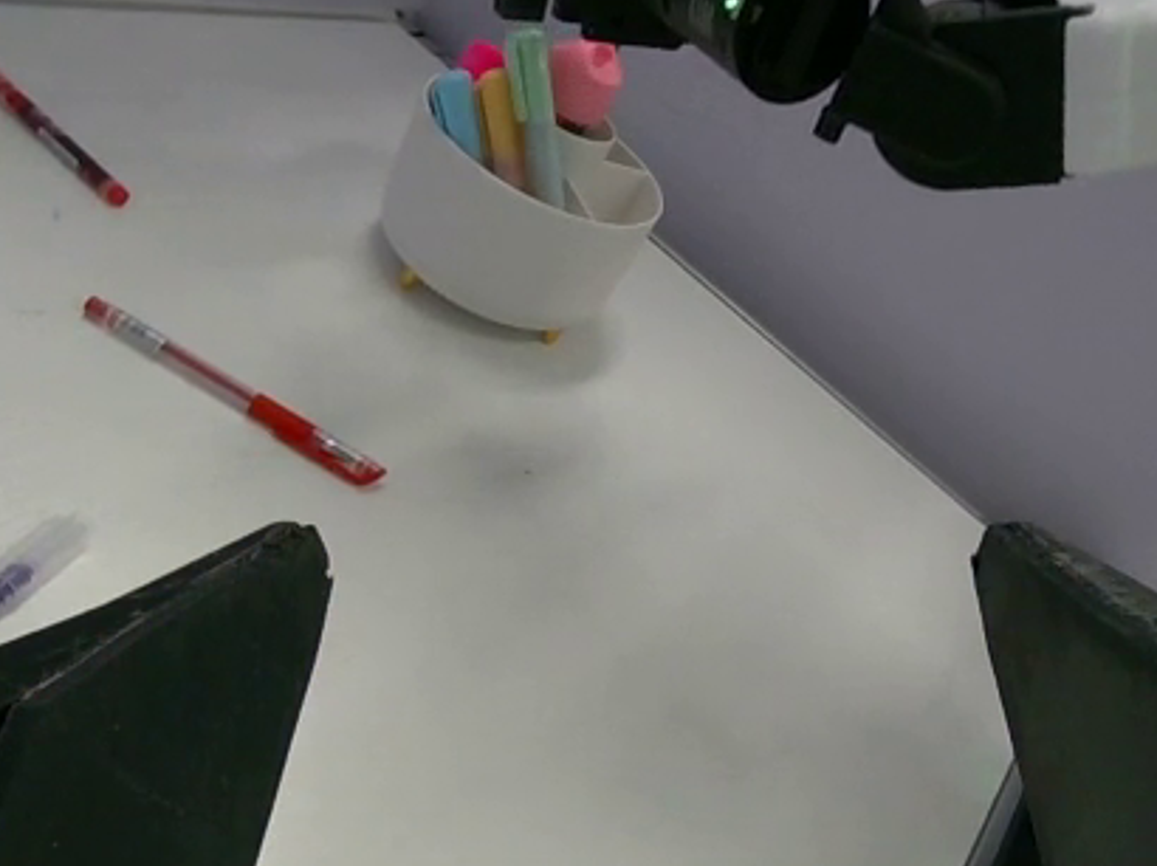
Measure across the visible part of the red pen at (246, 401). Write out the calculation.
Actual size: about 14.8 cm
Opposite edges: (85, 304), (377, 481)
Size in pixels = sqrt((377 - 85)^2 + (481 - 304)^2) = 341 px
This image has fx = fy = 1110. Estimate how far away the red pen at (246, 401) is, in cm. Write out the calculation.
Depth = focal length * actual size / size in pixels = 1110 * 14.8 / 341 = 48.2 cm
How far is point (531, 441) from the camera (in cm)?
57.9
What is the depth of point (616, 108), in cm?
90.0
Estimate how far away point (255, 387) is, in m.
0.501
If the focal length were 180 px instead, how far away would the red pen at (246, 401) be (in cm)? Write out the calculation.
Depth = focal length * actual size / size in pixels = 180 * 14.8 / 341 = 7.8 cm
